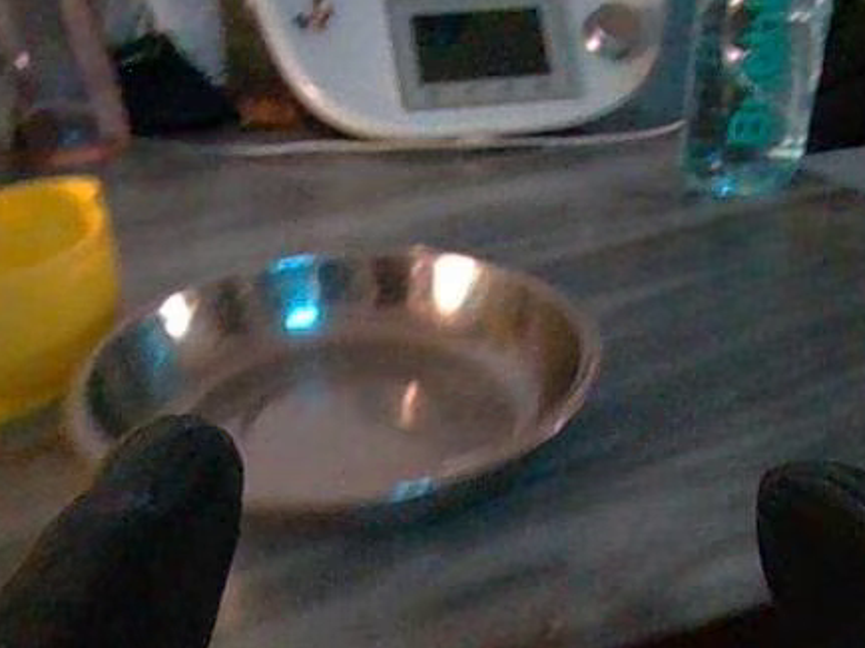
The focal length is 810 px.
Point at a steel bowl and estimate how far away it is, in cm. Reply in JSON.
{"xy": [375, 385], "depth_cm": 28.1}
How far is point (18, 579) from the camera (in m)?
0.067
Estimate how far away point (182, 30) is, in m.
0.622
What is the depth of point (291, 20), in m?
0.510
